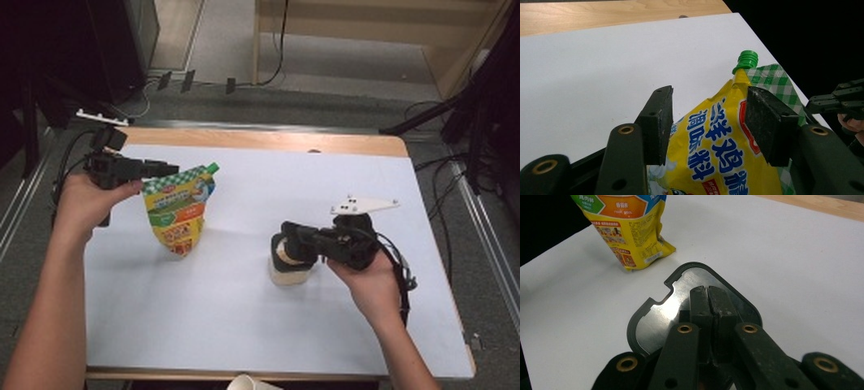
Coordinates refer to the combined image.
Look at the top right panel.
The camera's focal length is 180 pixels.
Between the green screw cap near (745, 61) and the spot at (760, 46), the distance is 48 cm.
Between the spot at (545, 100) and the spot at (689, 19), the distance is 35 cm.
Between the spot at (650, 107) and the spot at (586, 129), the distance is 18 cm.
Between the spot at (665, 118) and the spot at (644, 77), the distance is 22 cm.
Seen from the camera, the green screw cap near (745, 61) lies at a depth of 14 cm.
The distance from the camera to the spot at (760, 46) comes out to 57 cm.
